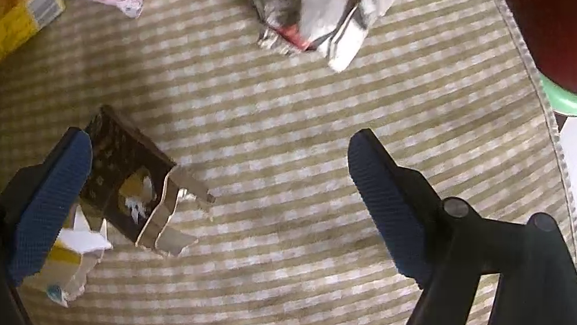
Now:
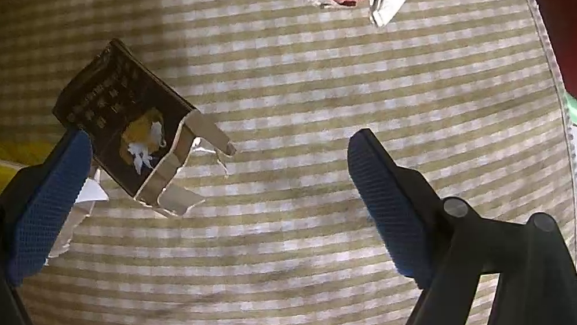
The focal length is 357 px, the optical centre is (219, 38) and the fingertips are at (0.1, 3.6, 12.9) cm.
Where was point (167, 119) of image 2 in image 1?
[155, 175]
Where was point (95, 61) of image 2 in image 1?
[90, 125]
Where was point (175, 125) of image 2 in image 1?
[162, 180]
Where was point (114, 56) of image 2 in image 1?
[105, 121]
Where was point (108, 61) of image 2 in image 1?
[101, 126]
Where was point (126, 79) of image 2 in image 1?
[118, 141]
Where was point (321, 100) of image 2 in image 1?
[297, 140]
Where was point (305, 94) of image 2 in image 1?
[282, 136]
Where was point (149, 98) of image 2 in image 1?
[138, 157]
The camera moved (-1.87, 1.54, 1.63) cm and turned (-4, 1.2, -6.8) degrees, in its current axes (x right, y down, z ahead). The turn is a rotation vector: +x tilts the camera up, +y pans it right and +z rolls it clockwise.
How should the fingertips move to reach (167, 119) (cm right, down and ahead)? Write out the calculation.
In image 1: (155, 175)
Lens distortion: too large to triangulate
Estimated depth ~ 14.5 cm
Right of the camera = (x - centre x) * depth / focal length = (167 - 219) * 14.5 / 357 = -2.1 cm
Down from the camera = (y - centre y) * depth / focal length = (119 - 38) * 14.5 / 357 = 3.3 cm
Offset = (right, down, depth) - fingertips = (-2.1, 3.3, 14.5) - (0.1, 3.6, 12.9) = (-2.2, -0.3, 1.6) cm
Between the fingers? no
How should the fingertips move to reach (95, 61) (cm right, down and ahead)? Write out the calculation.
In image 1: (90, 125)
Lens distortion: too large to triangulate
Estimated depth ~ 17.4 cm
Right of the camera ~ -6.3 cm
Down from the camera ~ 1.1 cm
Offset = (right, down, depth) - fingertips = (-6.3, 1.1, 17.4) - (0.1, 3.6, 12.9) = (-6.4, -2.5, 4.5) cm
Between the fingers? no
